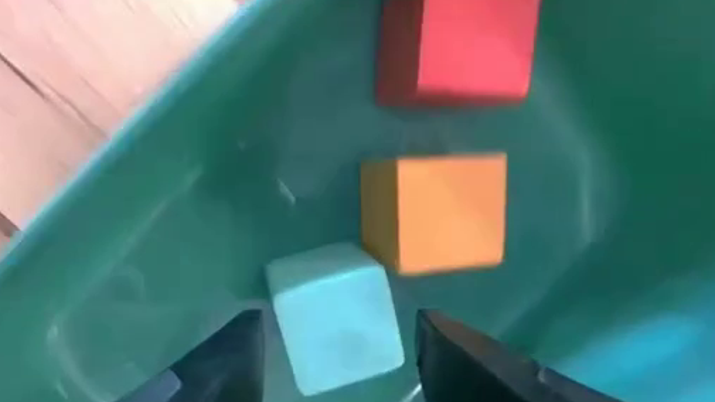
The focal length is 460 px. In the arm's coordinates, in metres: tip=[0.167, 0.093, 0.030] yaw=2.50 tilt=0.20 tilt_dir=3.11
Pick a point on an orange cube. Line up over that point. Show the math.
Orange cube: at (435, 213)
Spot straight below the gripper: (337, 311)
Error right in the picture ≈ 0.028 m
Error up in the picture ≈ 0.024 m
Picture right, in the arm's axes = (cos(yaw), sin(yaw)) = (cos(2.50), sin(2.50)) = (-0.801, 0.598)
Picture up, in the arm's axes = (-sin(yaw), cos(yaw)) = (-0.598, -0.801)
Move = error right × picture right + error up × picture up = 0.028 × (-0.801, 0.598) + 0.024 × (-0.598, -0.801) = (-0.037, -0.002) m
Goal = tip + move = (0.167, 0.093) + (-0.037, -0.002) = (0.130, 0.091) m
Length of the move = √((-0.037)² + (-0.002)²) = 0.037 m
Lined up before the move (within 0.02 m)? 0.037 ≥ 0.02, so no
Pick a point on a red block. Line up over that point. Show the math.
Red block: at (456, 47)
Spot straight below the gripper: (337, 311)
Error right in the picture ≈ 0.029 m
Error up in the picture ≈ 0.065 m
Picture right, in the arm's axes = (cos(yaw), sin(yaw)) = (cos(2.50), sin(2.50)) = (-0.801, 0.598)
Picture up, in the arm's axes = (-sin(yaw), cos(yaw)) = (-0.598, -0.801)
Move = error right × picture right + error up × picture up = 0.029 × (-0.801, 0.598) + 0.065 × (-0.598, -0.801) = (-0.062, -0.035) m
Goal = tip + move = (0.167, 0.093) + (-0.062, -0.035) = (0.105, 0.058) m
Length of the move = √((-0.062)² + (-0.035)²) = 0.071 m
Lined up before the move (within 0.02 m)? 0.071 ≥ 0.02, so no
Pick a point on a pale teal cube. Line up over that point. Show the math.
Pale teal cube: at (333, 337)
Spot straight below the gripper: (337, 311)
Error right in the picture ≈ -0.001 m
Error up in the picture ≈ -0.007 m
Picture right, in the arm's axes = (cos(yaw), sin(yaw)) = (cos(2.50), sin(2.50)) = (-0.801, 0.598)
Picture up, in the arm's axes = (-sin(yaw), cos(yaw)) = (-0.598, -0.801)
Move = error right × picture right + error up × picture up = -0.001 × (-0.801, 0.598) + (-0.007) × (-0.598, -0.801) = (0.005, 0.005) m
Goal = tip + move = (0.167, 0.093) + (0.005, 0.005) = (0.172, 0.098) m
Length of the move = √(0.005² + 0.005²) = 0.007 m
Lined up before the move (within 0.02 m)? 0.007 < 0.02, so yes
